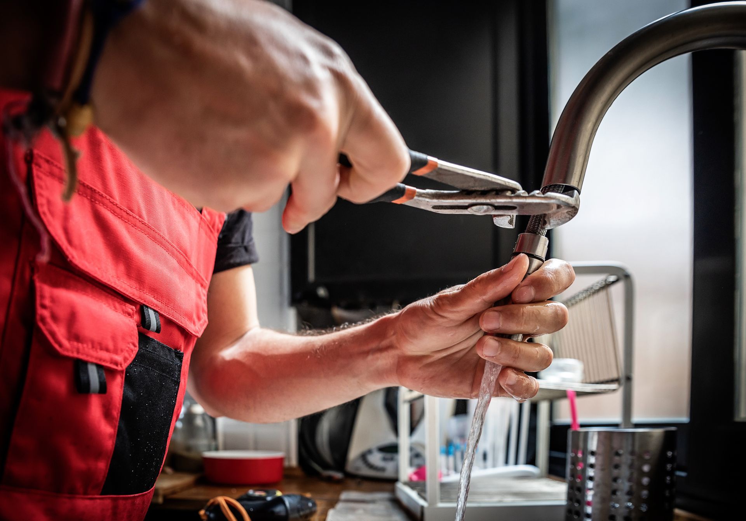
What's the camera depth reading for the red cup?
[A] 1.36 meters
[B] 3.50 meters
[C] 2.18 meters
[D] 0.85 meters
A
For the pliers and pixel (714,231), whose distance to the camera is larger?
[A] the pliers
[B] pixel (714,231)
B
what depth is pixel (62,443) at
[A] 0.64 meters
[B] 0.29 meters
A
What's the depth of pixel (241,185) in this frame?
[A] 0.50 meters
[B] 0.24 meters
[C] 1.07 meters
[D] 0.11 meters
A
